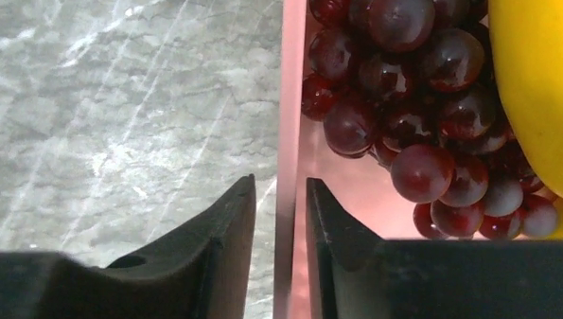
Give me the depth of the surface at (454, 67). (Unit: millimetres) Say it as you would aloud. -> One hundred twenty-three millimetres.
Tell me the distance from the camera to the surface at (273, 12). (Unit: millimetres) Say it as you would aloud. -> One hundred eighty-one millimetres.
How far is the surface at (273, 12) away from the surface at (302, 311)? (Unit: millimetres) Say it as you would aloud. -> One hundred sixty millimetres.
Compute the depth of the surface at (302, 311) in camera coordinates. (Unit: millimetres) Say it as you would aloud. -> Two hundred thirty-three millimetres.
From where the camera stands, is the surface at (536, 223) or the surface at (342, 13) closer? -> The surface at (342, 13).
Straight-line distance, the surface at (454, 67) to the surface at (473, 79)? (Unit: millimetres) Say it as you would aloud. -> Ten millimetres.
